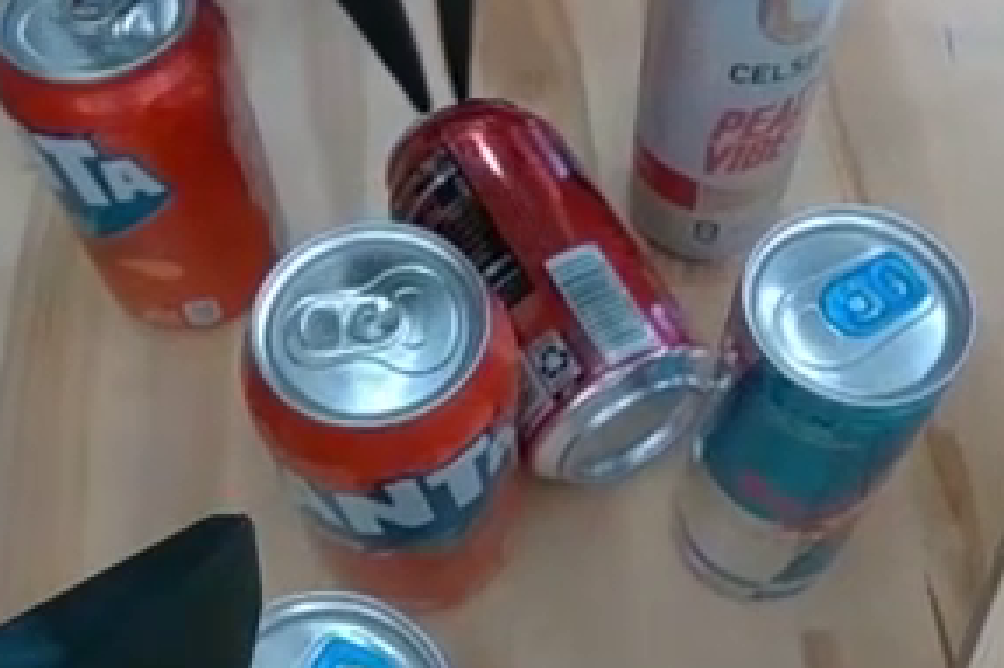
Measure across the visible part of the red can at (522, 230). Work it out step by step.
Physical span ≈ 12.7 cm
Endpoints: (455, 106), (647, 460)
Apparent span = sqrt((647 - 455)^2 + (460 - 106)^2) = 403 px
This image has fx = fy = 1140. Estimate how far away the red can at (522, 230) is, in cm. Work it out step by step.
Depth = focal length * physical span / apparent span = 1140 * 12.7 / 403 = 35.9 cm
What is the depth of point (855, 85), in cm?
46.0
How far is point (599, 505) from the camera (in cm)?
36.8
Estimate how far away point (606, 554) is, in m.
0.360
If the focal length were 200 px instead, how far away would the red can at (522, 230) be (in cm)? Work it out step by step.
Depth = focal length * physical span / apparent span = 200 * 12.7 / 403 = 6.3 cm
